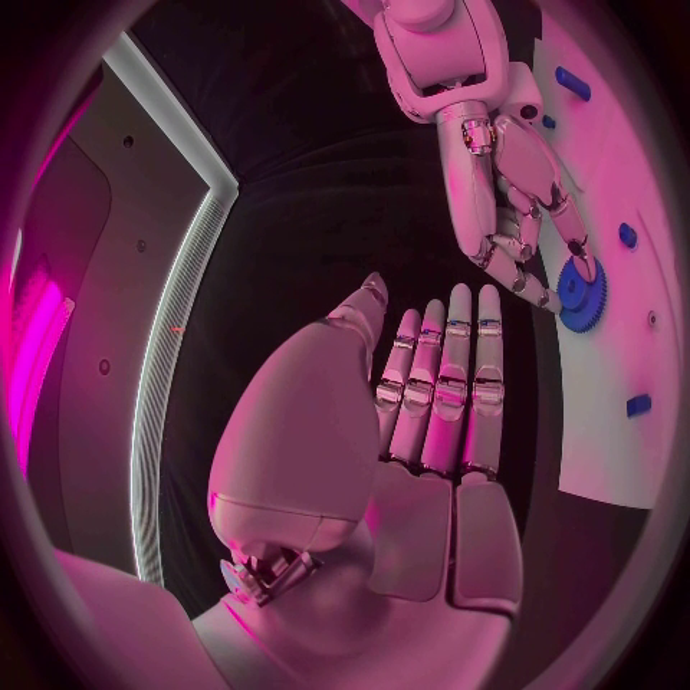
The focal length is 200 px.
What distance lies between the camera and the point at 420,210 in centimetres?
58.3

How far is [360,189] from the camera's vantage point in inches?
27.66

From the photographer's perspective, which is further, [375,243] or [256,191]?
[256,191]

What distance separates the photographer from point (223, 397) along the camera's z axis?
2.473 ft

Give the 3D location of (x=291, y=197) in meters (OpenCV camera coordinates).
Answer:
(-0.291, -0.599, 0.864)

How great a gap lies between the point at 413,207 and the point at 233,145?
1278 mm

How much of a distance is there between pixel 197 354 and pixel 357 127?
1.287 meters

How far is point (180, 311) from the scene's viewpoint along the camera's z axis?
3.285ft

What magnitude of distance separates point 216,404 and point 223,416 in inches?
2.98

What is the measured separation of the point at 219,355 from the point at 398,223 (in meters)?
0.900

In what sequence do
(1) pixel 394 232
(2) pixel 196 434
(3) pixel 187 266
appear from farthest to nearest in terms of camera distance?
(3) pixel 187 266 → (2) pixel 196 434 → (1) pixel 394 232

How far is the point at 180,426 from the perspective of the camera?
869 mm

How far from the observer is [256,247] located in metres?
0.875

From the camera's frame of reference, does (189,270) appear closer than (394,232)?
No

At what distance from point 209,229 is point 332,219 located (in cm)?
102.5

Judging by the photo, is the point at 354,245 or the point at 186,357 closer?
the point at 354,245

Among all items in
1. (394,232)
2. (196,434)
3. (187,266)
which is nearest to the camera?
(394,232)

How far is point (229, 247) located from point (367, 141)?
912 millimetres

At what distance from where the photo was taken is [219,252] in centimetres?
105.3

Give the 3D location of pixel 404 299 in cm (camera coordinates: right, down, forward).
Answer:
(16.2, -10.4, 54.3)

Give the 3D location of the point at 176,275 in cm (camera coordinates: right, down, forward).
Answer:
(-113.3, -36.6, 95.9)

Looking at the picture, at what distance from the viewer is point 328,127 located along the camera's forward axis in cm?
78.1

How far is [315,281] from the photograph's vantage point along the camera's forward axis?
679mm
